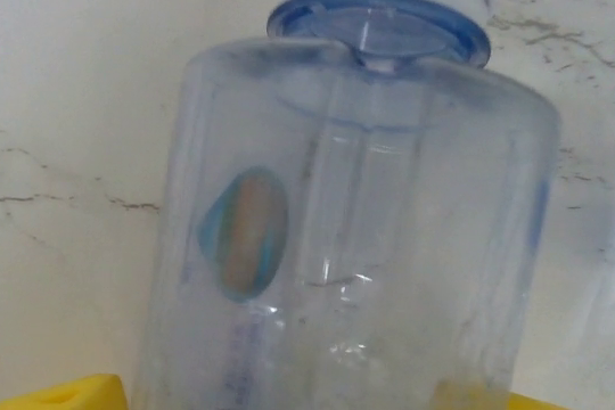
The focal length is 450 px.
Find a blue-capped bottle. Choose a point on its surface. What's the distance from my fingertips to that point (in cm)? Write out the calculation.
Where the fingertips would meet: at (279, 401), depth ≈ 9.5 cm
Blue-capped bottle: at (359, 175), depth ≈ 9.4 cm
Forward = object depth - fingertip depth = 9.4 - 9.5 = -0.1 cm
Right of the fingertips ≈ 1.7 cm
Down from the fingertips ≈ -4.8 cm
Distance = √(forward² + right² + down²) = √((-0.1)² + 1.7² + (-4.8)²) = 5.1 cm
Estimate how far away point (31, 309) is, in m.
0.094
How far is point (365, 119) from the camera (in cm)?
9.4
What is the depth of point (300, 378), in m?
0.088
